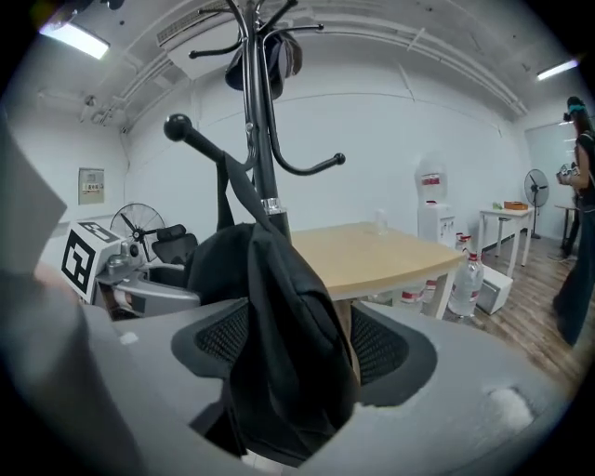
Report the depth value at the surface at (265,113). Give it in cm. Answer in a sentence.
In this image, the depth of the surface at (265,113) is roughly 17.2 cm.
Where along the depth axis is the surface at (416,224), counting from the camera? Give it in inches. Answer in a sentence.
From the lens, the surface at (416,224) is about 48.8 in away.
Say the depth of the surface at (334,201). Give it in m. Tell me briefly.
The surface at (334,201) is at a depth of 1.264 m.
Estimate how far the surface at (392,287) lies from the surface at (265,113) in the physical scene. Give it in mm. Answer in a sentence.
In the real scene, the surface at (265,113) and the surface at (392,287) are separated by 528 mm, point to point.
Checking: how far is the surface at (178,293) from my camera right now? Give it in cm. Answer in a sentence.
The surface at (178,293) appears at a camera distance of 10.7 cm.
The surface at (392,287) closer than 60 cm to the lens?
Yes
